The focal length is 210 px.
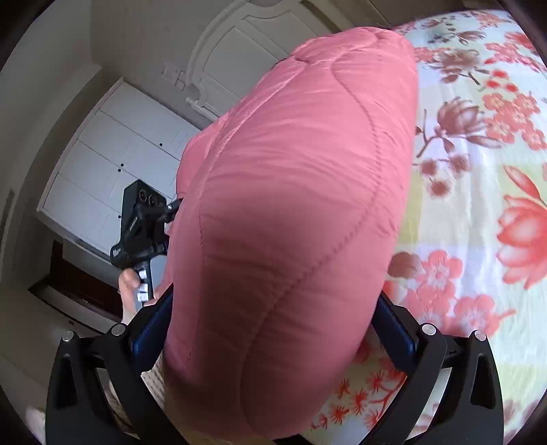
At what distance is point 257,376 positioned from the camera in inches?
2.60

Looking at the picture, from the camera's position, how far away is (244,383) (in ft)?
0.216

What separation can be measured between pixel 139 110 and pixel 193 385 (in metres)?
2.607

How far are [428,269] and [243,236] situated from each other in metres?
0.106

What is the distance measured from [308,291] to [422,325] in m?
0.055

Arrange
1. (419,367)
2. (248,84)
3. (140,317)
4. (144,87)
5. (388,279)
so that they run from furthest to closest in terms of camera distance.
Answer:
(144,87) > (248,84) > (388,279) > (140,317) > (419,367)

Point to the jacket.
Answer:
[301,192]

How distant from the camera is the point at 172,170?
80.47 inches

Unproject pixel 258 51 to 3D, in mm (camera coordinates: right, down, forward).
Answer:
(-104, -1104, 988)

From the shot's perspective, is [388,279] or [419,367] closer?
[419,367]

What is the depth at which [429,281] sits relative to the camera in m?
0.094

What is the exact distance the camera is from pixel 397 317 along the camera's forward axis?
3.00 inches

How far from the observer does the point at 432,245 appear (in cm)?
10.1

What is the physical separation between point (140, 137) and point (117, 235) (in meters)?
1.086

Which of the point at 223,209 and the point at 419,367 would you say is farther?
the point at 223,209

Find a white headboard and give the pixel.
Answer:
(239, 41)

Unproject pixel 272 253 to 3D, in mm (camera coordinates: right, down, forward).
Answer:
(-1, 9, 72)

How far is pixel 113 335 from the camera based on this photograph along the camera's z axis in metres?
0.056

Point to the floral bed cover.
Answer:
(479, 205)

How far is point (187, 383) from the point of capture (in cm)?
7.2
